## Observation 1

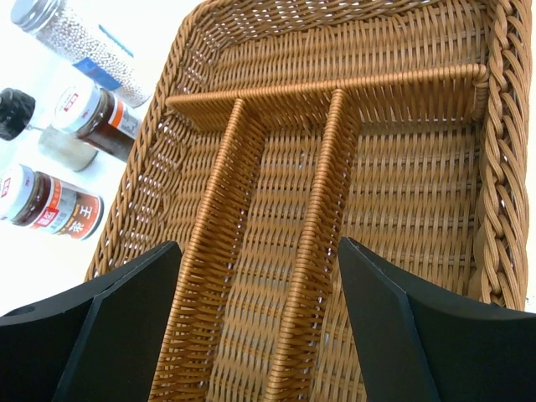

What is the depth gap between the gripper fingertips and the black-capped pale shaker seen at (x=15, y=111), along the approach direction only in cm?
Looks like 23.6 centimeters.
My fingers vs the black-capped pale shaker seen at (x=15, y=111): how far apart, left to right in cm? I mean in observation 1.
Something like 27.9 centimeters to the left.
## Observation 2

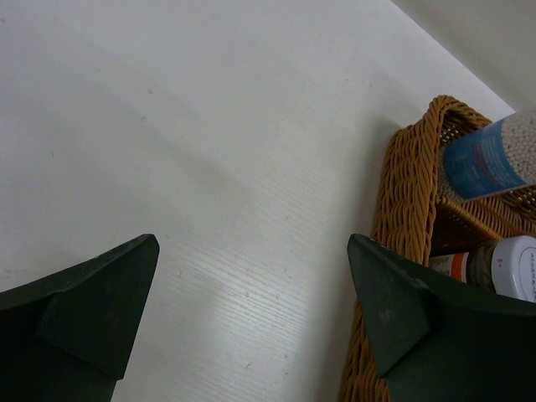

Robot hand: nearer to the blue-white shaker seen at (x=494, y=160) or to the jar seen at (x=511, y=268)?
The jar.
